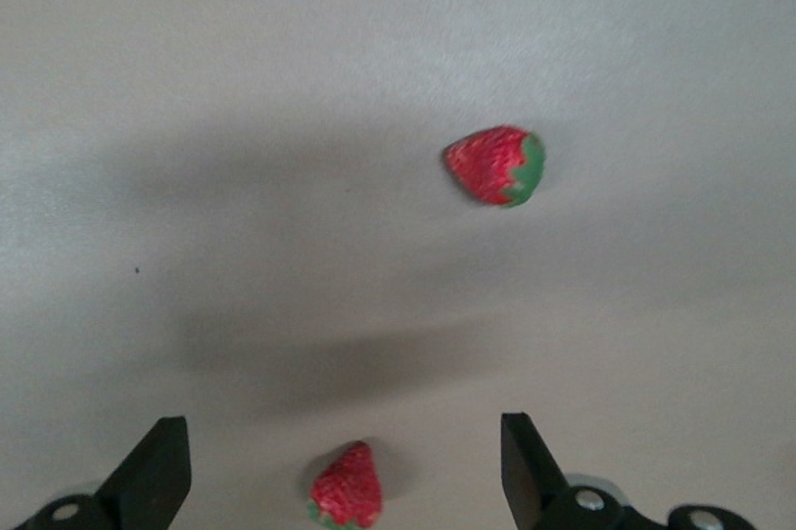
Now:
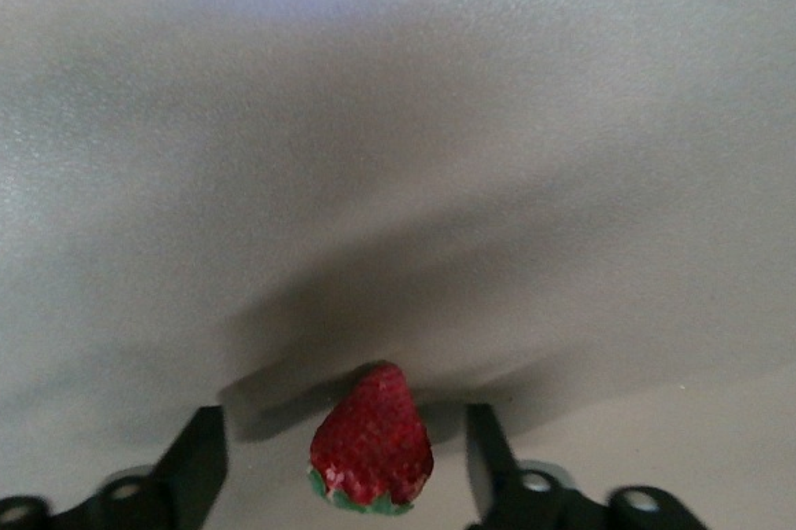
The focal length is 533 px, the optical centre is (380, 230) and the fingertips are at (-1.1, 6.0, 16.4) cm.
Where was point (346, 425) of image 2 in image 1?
[333, 477]
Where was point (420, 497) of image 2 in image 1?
[377, 523]
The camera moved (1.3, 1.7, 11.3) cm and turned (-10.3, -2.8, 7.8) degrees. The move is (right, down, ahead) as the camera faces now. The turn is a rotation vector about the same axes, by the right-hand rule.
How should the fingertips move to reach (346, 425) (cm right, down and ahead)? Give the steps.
In image 1: (333, 477)
Lens distortion: too large to triangulate
Depth by eye ~ 14.1 cm
Right of the camera = (x - centre x) * depth / focal length = (346 - 380) * 14.1 / 533 = -0.9 cm
Down from the camera = (y - centre y) * depth / focal length = (425 - 230) * 14.1 / 533 = 5.2 cm
From the fingertips = (right, down, depth) - fingertips = (-0.9, 5.2, 14.1) - (-1.1, 6.0, 16.4) = (0.2, -0.8, -2.3) cm
Would closing now pinch that exact spot? maybe
